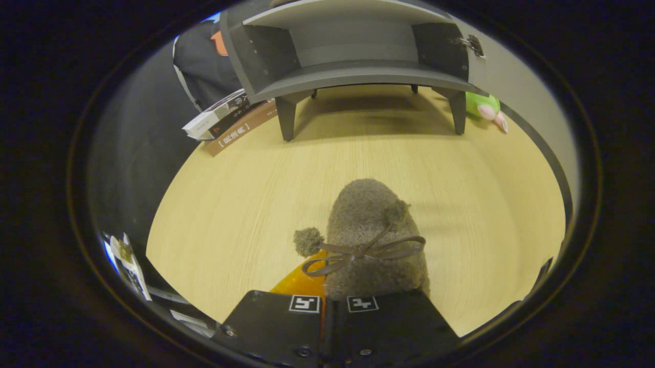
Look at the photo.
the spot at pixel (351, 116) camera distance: 0.327 m
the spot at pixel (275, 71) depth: 0.223 m
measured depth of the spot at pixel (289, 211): 0.199 m
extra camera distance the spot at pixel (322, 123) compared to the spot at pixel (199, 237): 0.135 m
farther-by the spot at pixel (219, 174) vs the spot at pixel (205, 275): 0.147 m
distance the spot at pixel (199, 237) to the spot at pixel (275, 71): 0.359 m
